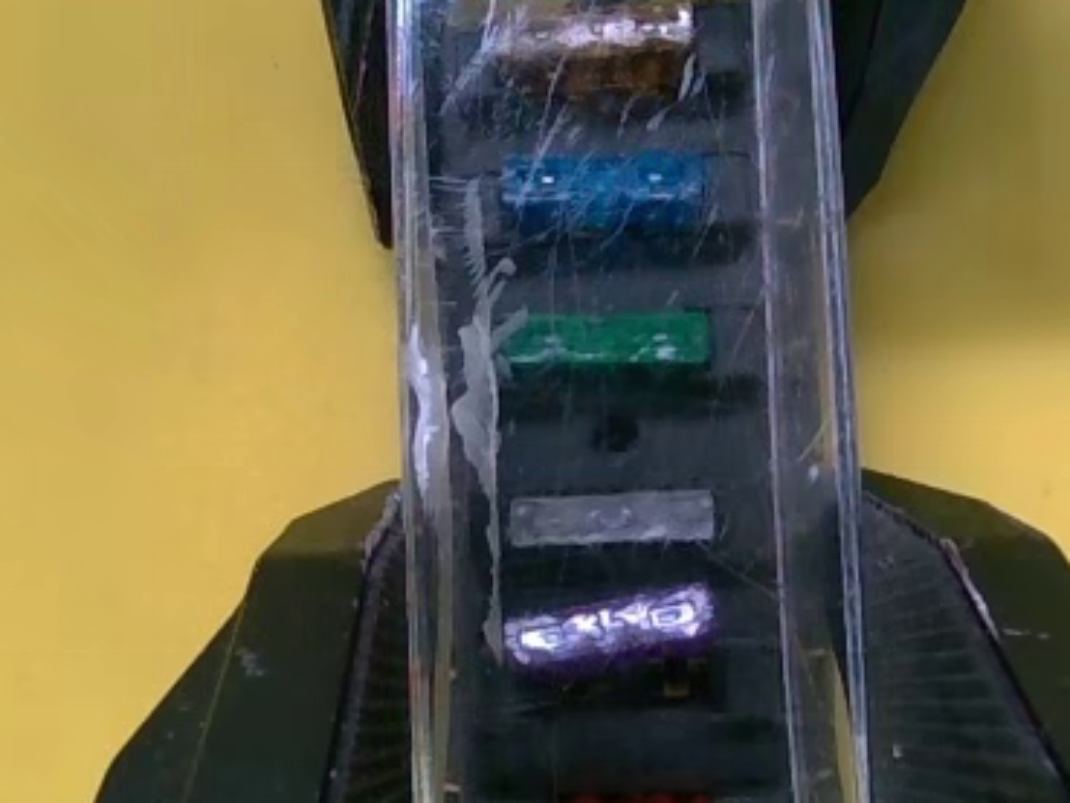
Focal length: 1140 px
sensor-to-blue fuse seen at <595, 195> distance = 96 millimetres
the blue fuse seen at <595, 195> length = 17 millimetres
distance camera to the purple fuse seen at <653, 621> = 93 millimetres
